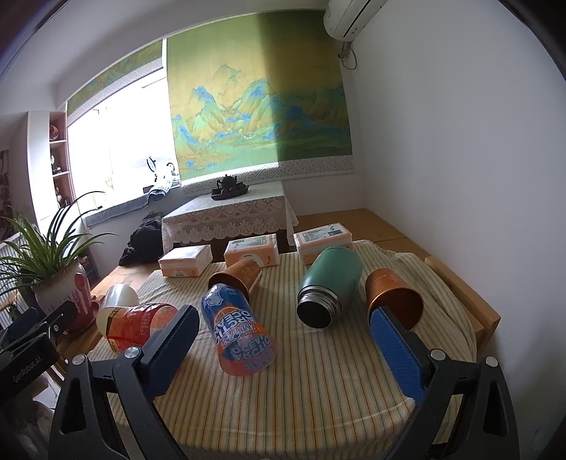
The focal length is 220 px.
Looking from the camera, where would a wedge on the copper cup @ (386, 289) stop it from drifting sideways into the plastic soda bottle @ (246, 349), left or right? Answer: left
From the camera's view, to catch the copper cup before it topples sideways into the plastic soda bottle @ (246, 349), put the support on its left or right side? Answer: left
